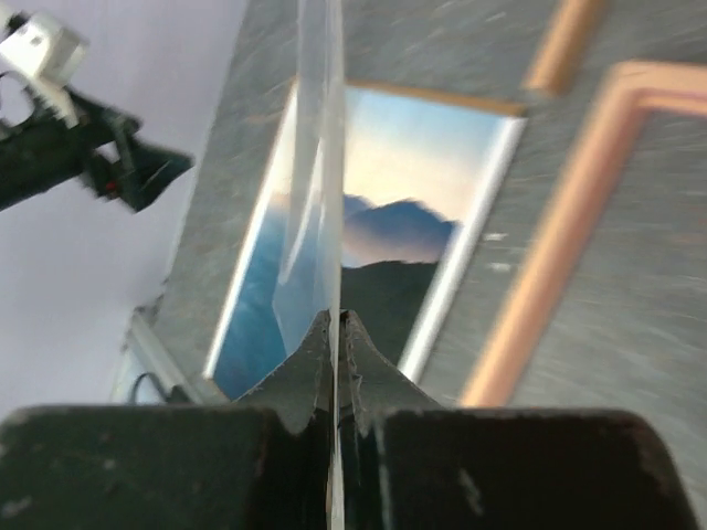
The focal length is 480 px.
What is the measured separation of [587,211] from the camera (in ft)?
1.044

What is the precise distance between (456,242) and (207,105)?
0.551m

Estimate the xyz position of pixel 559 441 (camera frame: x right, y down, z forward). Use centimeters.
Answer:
(1.4, 1.2, 3.2)

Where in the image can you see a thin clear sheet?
(319, 166)

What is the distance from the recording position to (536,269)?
0.330 meters

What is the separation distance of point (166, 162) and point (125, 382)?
0.517 m

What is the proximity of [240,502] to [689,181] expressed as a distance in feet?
1.085

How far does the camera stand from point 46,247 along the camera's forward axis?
0.701 metres

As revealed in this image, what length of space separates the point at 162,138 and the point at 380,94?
43.2 centimetres

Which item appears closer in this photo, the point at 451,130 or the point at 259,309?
the point at 451,130

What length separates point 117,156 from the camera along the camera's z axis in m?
0.428

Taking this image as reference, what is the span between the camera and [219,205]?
0.653 metres

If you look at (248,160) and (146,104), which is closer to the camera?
(248,160)

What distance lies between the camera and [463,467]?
0.102ft

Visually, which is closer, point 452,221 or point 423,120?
point 452,221

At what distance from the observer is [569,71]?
1.089 feet

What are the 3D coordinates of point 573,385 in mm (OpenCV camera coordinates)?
(144, 79, 315)

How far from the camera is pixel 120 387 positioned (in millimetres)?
825
